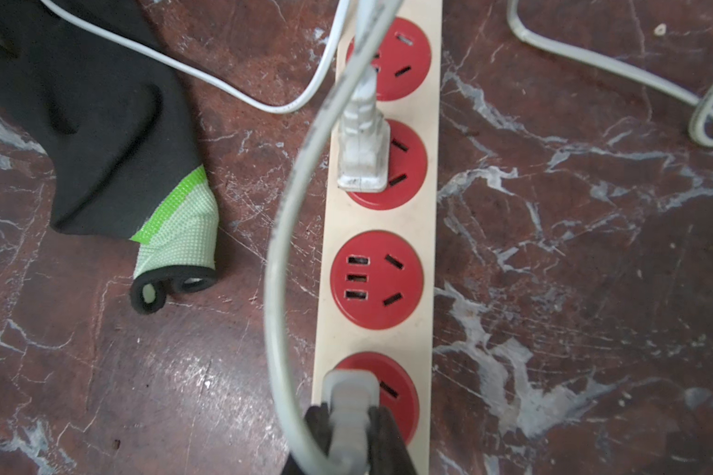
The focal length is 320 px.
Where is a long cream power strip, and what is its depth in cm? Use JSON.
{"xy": [345, 338], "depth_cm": 12.5}
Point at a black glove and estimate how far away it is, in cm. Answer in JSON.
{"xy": [93, 98], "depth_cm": 17.7}
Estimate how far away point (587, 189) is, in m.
0.148
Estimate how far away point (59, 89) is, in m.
0.181
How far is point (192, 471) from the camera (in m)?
0.154
